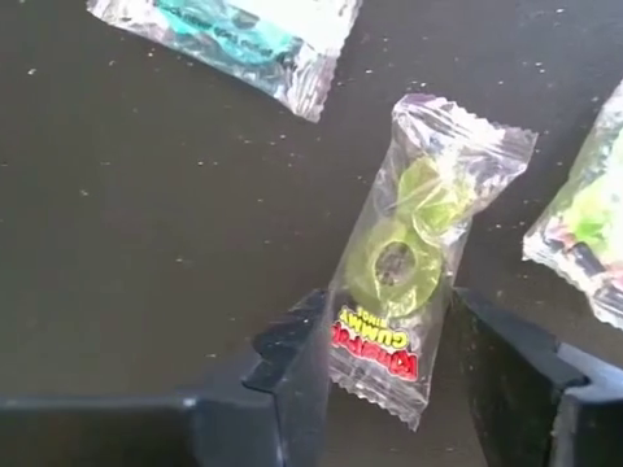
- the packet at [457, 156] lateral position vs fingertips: Right by 0.5 inches
